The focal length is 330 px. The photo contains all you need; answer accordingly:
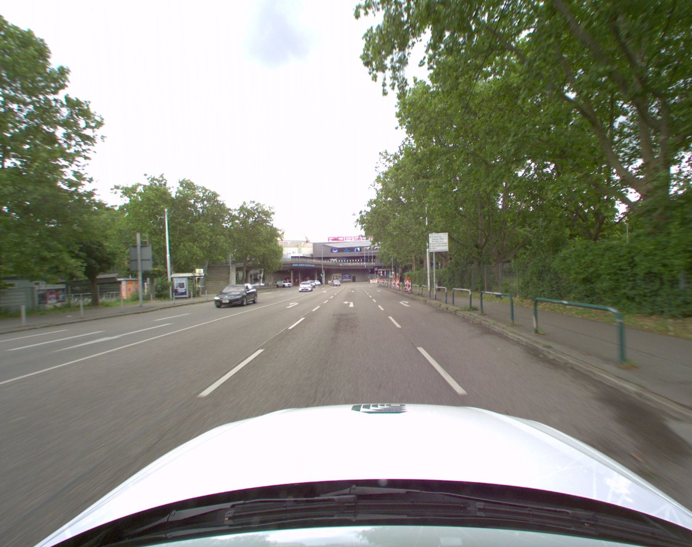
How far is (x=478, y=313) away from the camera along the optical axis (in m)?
12.3

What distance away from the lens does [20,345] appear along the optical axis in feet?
32.2

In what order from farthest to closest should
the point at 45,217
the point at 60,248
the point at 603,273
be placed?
the point at 45,217 → the point at 60,248 → the point at 603,273

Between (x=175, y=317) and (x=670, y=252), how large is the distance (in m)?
17.8

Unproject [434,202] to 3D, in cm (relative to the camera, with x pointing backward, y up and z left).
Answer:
(-1440, 309, -396)

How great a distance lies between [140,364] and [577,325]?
1012 centimetres

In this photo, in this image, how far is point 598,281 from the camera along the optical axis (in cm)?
1055

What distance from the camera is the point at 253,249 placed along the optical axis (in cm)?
5986

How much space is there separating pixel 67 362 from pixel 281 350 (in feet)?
13.2

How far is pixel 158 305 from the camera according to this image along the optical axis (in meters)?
25.9

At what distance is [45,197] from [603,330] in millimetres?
22071

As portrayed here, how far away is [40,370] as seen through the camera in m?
6.40

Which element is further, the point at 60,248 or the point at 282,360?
the point at 60,248

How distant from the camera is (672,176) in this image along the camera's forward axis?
27.8 feet

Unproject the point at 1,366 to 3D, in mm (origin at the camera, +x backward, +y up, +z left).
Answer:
(-7007, -1794, 6657)

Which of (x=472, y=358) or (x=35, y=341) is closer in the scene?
(x=472, y=358)

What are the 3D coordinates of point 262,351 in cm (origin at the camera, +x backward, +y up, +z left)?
(-701, -161, 170)

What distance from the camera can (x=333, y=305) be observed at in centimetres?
1914

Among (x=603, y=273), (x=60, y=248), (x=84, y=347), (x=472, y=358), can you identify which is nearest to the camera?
(x=472, y=358)

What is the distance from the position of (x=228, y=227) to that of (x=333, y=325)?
56.2 metres

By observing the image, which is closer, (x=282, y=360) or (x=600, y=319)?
(x=282, y=360)

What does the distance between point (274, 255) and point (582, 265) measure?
54.6 meters

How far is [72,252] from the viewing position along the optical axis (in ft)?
72.3
